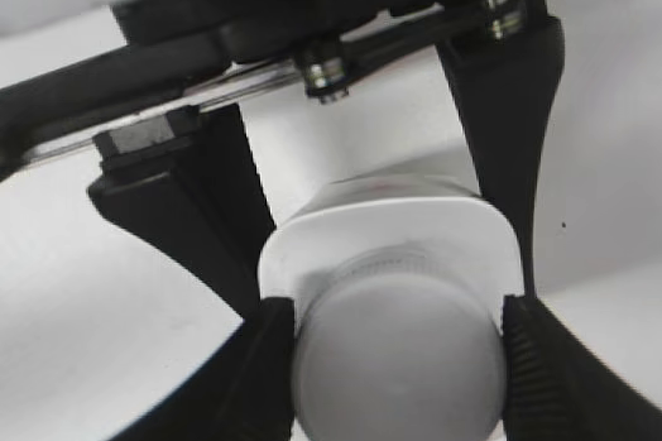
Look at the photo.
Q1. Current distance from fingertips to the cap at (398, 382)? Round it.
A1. 2 cm

